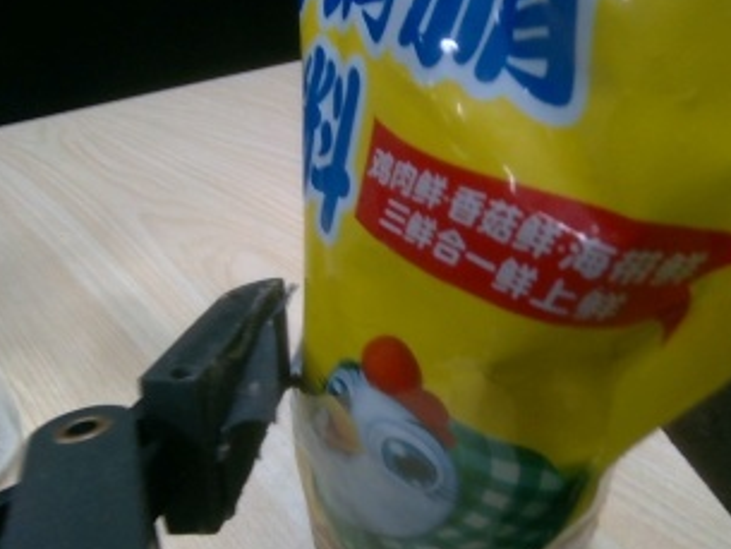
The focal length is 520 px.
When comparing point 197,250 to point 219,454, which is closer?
point 219,454

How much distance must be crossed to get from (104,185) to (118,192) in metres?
0.02

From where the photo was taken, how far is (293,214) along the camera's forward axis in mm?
314

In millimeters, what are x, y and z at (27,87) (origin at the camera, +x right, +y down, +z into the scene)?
(-342, -190, 561)

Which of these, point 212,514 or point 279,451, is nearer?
point 212,514

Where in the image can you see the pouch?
(530, 228)

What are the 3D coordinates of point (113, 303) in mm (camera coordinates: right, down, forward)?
(-118, 14, 257)

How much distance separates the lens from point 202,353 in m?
0.07

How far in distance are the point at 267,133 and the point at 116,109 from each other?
0.631 feet

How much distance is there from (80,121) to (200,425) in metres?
0.53

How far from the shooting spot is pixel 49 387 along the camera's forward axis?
21.4 cm

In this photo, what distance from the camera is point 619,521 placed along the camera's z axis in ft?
0.46

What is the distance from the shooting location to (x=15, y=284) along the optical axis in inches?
11.10

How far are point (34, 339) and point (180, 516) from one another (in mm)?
210

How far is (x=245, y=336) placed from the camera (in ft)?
0.25

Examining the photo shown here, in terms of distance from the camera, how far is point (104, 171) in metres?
0.40

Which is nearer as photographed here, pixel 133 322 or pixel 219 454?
pixel 219 454

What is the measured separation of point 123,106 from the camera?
21.27 inches
